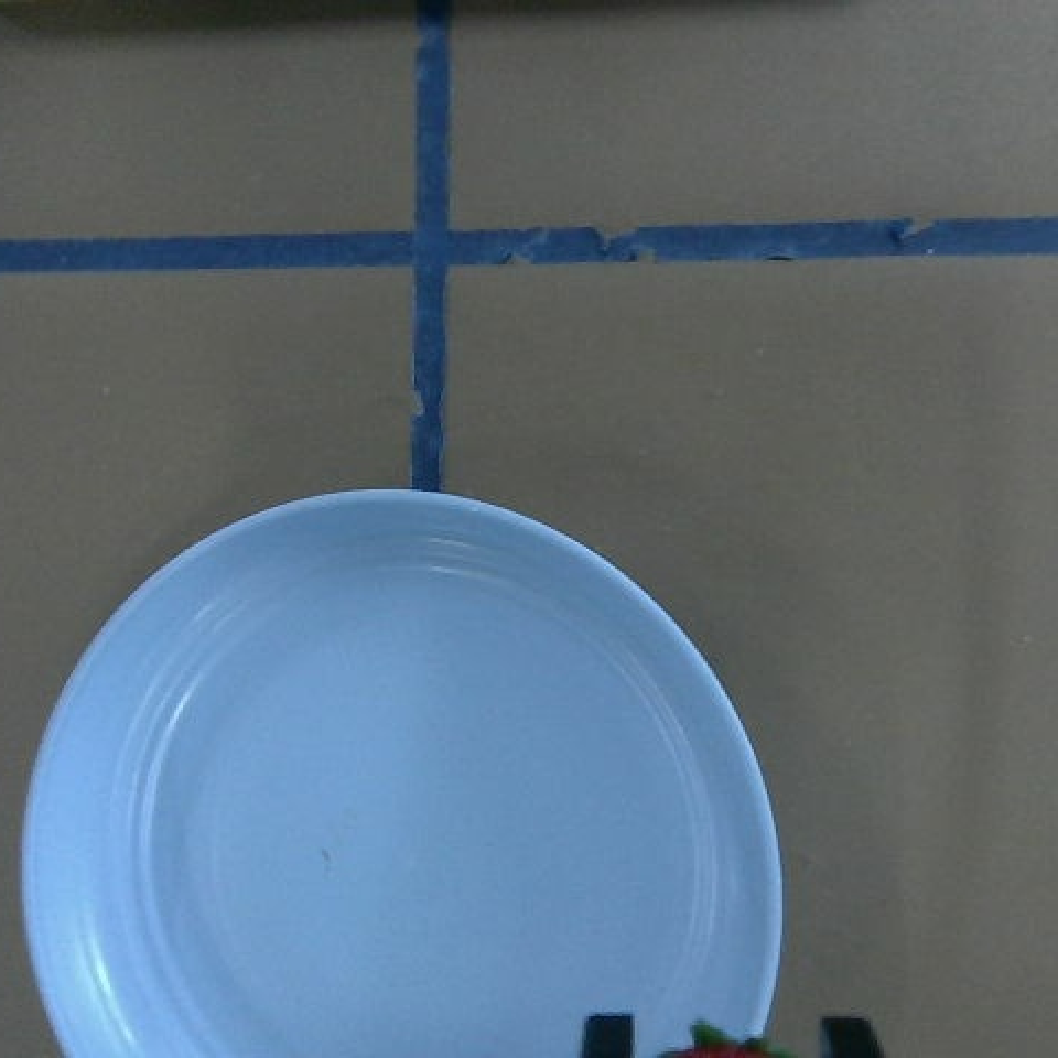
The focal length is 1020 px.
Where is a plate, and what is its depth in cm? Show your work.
Position in the image: (397, 783)
Endpoints: (36, 773), (759, 773)
Span in pixels = 759 − 36 = 723 px
Real span ≈ 18.9 cm
Depth = focal length × real span / span in pixels = 1020 × 18.9 / 723 = 26.7 cm
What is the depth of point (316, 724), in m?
0.28
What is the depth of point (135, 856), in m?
0.28
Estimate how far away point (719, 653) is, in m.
0.27
